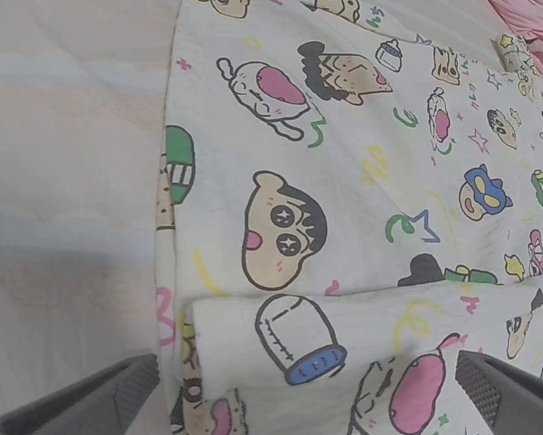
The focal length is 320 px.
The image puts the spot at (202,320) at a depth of 10 centimetres.
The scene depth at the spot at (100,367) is 9 centimetres.
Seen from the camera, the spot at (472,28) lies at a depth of 33 centimetres.
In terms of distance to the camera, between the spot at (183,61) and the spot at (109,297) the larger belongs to the spot at (183,61).
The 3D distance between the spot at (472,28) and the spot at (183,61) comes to 40 centimetres.
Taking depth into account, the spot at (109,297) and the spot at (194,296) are 3 centimetres apart.
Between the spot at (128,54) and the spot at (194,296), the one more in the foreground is the spot at (194,296).
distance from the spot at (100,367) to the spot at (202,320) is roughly 4 centimetres
